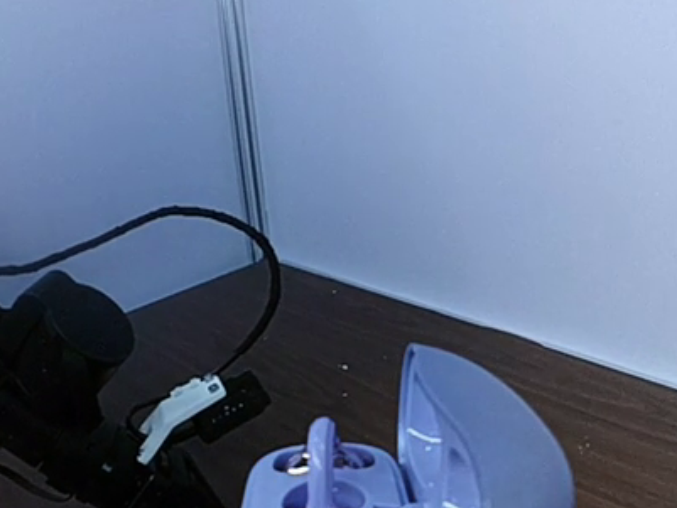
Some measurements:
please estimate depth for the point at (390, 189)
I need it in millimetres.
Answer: ~782 mm
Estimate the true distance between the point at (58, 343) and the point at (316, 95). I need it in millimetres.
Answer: ~629 mm
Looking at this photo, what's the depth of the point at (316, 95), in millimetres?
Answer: ~834 mm
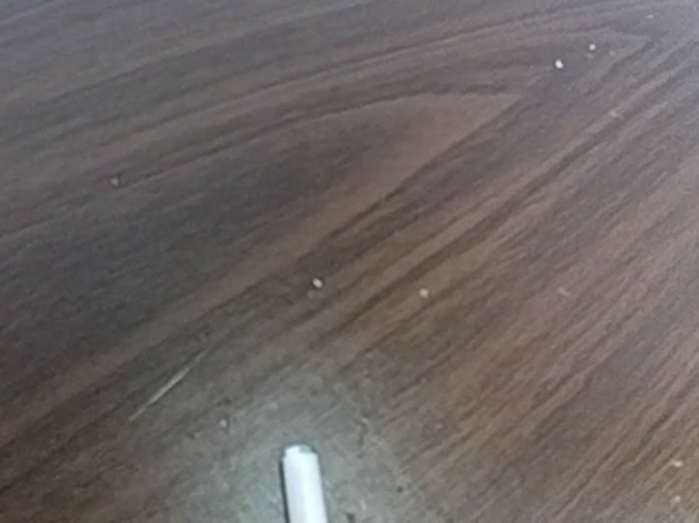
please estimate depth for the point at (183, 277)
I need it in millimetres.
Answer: ~127 mm
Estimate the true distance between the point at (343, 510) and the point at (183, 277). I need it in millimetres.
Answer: ~56 mm
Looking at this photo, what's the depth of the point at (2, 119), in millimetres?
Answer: ~143 mm
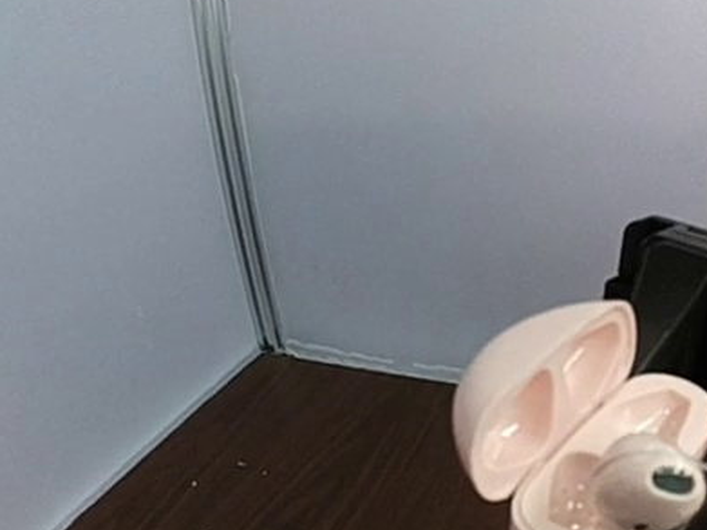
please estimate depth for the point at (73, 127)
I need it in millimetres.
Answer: ~629 mm
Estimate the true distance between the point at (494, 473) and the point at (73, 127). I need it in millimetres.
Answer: ~664 mm
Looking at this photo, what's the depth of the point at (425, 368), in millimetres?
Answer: ~787 mm
